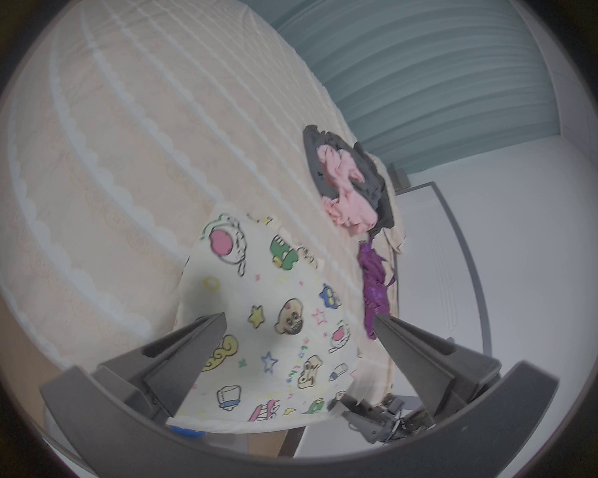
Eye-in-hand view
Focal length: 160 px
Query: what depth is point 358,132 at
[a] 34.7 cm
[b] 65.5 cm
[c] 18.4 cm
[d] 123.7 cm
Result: [d] 123.7 cm
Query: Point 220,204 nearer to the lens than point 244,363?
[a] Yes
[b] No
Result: [b] No
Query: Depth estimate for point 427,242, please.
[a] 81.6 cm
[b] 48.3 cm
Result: [a] 81.6 cm
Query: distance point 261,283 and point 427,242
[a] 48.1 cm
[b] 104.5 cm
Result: [b] 104.5 cm
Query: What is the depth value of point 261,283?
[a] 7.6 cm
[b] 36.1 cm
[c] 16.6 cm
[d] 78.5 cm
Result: [c] 16.6 cm
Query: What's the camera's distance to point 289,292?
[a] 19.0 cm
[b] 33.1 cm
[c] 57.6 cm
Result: [a] 19.0 cm
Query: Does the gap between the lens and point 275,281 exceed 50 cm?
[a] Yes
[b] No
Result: [b] No
